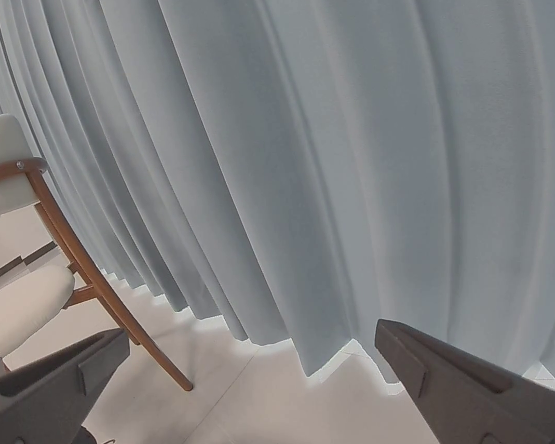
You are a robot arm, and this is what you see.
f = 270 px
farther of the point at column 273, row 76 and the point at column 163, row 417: the point at column 163, row 417
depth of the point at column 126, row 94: 44 centimeters
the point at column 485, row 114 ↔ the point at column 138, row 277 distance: 130 centimeters
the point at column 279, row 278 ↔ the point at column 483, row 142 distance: 36 centimeters
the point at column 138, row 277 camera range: 113 centimeters
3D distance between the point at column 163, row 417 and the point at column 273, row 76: 82 centimeters
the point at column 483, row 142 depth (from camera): 24 centimeters
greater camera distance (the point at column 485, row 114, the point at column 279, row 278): the point at column 279, row 278
